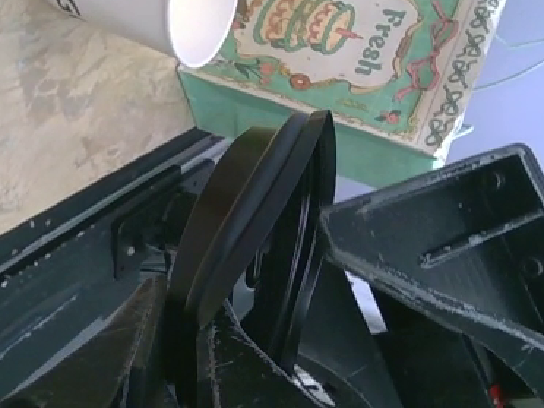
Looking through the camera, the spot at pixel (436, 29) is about 556 mm away.
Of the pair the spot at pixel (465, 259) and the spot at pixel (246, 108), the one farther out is the spot at pixel (246, 108).
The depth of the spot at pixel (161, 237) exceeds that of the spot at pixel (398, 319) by 378 mm.
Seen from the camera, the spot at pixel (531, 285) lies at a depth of 197 mm.
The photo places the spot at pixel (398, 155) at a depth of 533 mm.
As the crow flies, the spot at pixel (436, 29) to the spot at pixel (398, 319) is 396 mm.
